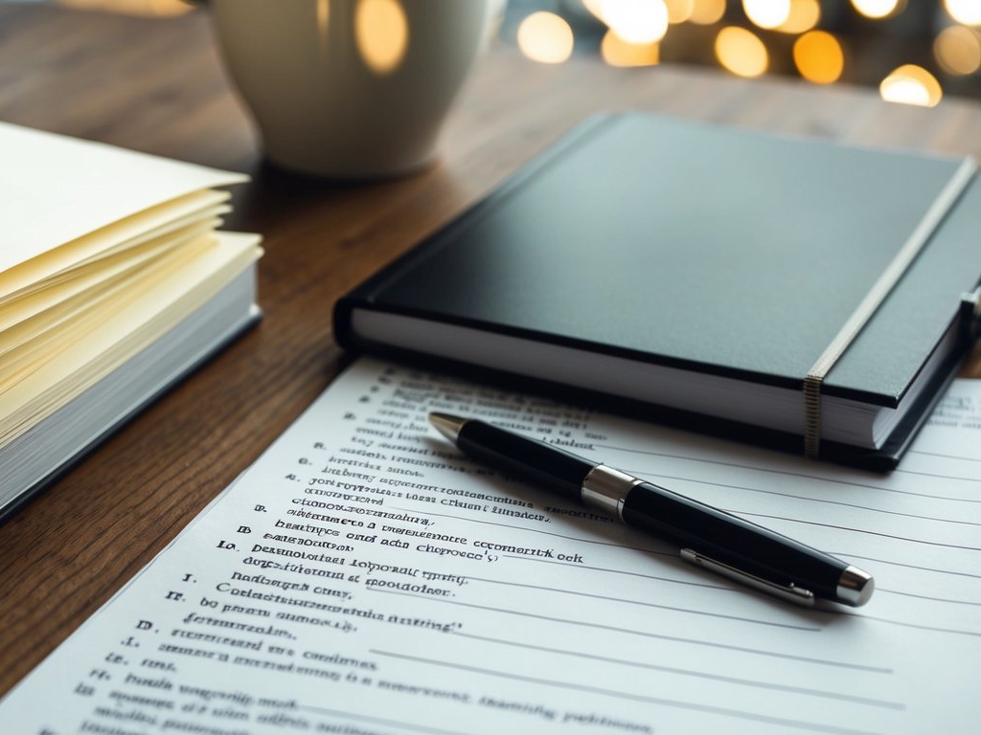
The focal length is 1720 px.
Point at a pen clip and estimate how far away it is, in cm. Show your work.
Position in the image: (750, 578)
Opposite edges: (680, 553), (815, 601)
Size in the image = sqrt((815 - 680)^2 + (601 - 553)^2) = 143 px
Actual size ≈ 3.8 cm
Depth = focal length * actual size / size in the image = 1720 * 3.8 / 143 = 45.7 cm
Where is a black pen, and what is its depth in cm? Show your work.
Position in the image: (667, 517)
Opposite edges: (429, 417), (866, 597)
Size in the image = sqrt((866 - 429)^2 + (597 - 417)^2) = 473 px
Actual size ≈ 13.0 cm
Depth = focal length * actual size / size in the image = 1720 * 13.0 / 473 = 47.3 cm
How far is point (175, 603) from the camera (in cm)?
45.6
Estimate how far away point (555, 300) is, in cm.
57.4
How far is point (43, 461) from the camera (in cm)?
50.0
